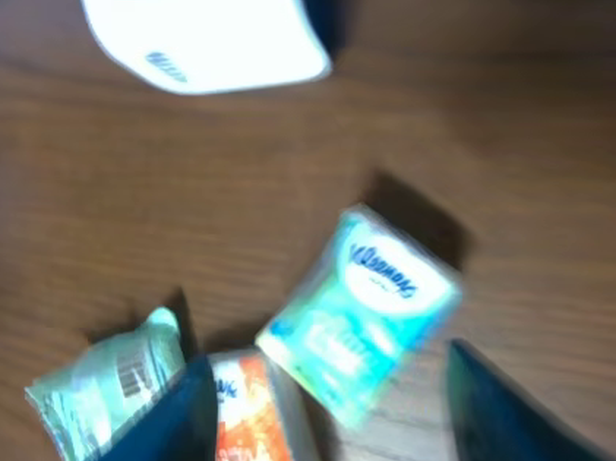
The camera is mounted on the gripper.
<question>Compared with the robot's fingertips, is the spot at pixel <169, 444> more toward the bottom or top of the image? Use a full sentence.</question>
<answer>The spot at pixel <169, 444> is nearer the bottom of the image than the robot's fingertips.</answer>
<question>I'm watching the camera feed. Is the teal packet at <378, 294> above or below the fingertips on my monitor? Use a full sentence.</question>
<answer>The teal packet at <378, 294> appears above the fingertips in the photo.</answer>
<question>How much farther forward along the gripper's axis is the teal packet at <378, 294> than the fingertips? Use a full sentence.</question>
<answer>Looking down the gripper's axis, the fingertips are behind the teal packet at <378, 294> by 0.080 m.</answer>
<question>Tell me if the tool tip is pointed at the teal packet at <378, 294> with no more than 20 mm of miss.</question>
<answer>No.</answer>
